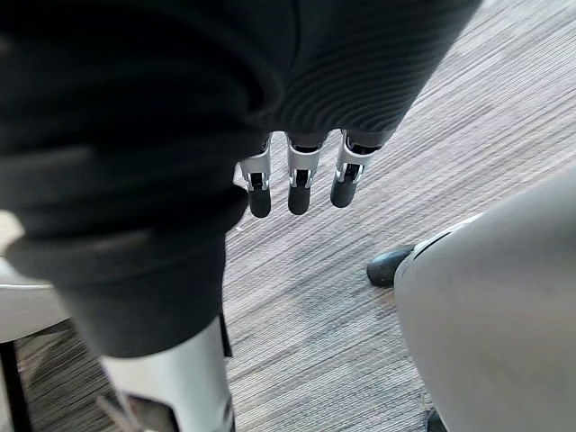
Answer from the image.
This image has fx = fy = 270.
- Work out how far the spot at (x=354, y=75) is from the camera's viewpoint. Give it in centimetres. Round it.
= 6
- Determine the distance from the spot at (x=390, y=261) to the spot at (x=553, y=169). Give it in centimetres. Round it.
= 31
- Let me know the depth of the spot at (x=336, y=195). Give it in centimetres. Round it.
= 18
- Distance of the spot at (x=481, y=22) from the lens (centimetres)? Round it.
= 52
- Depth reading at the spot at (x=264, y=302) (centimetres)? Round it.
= 60
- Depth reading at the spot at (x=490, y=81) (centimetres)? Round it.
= 51
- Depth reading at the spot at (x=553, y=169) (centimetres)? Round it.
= 46
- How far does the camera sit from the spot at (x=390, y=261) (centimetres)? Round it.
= 51
